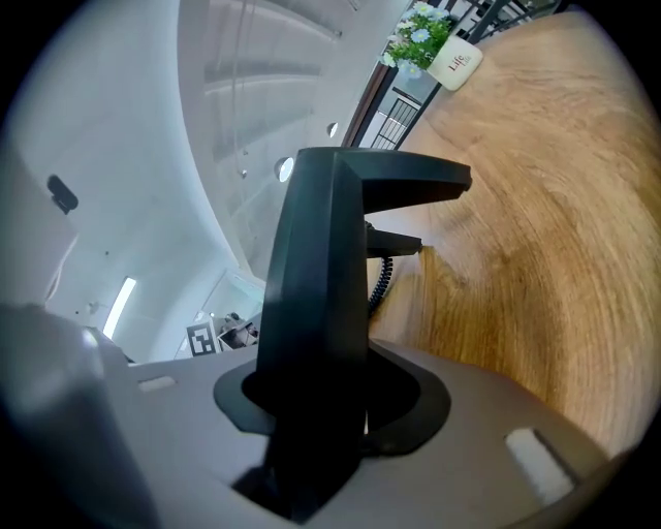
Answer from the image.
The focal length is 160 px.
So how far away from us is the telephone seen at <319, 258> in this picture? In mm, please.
67mm

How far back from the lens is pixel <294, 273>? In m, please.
0.065m

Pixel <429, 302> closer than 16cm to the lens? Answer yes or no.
yes

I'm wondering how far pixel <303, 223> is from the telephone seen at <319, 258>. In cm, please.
1.9cm

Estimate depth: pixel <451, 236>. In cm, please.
12.3cm

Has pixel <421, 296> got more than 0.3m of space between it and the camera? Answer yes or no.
no

